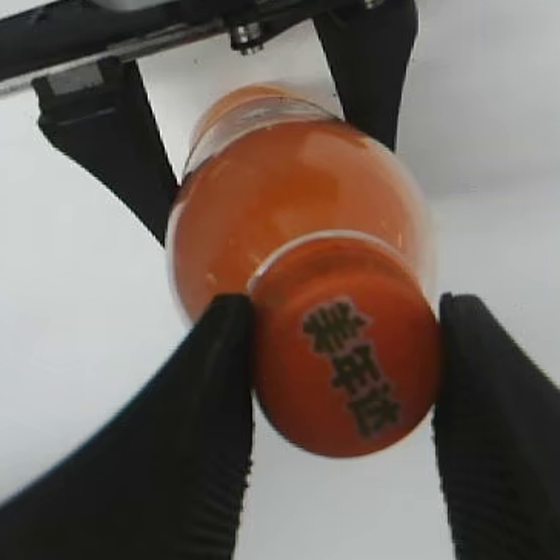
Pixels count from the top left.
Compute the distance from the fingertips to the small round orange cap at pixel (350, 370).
1.3cm
